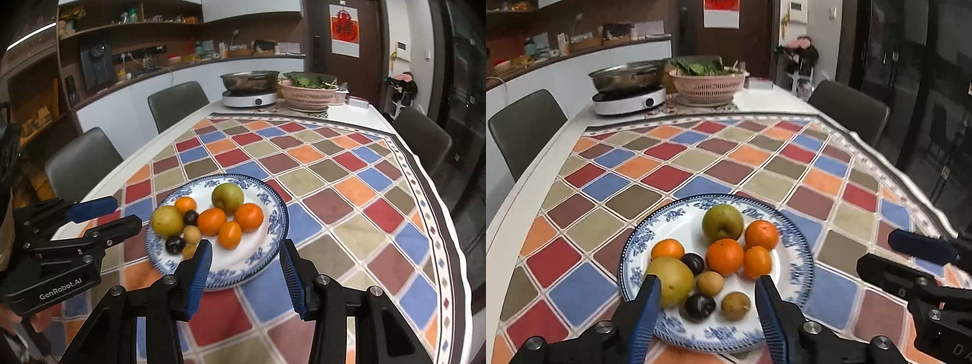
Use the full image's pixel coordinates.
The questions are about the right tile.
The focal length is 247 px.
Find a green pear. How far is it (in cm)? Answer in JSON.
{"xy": [722, 221], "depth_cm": 26.6}
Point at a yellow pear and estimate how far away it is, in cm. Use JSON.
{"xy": [673, 281], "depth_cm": 20.8}
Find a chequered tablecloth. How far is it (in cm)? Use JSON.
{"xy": [751, 155], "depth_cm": 46.3}
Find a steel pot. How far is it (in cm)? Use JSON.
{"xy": [630, 85], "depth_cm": 61.4}
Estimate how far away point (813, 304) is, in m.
0.230
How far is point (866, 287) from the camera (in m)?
0.239
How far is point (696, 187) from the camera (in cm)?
38.4
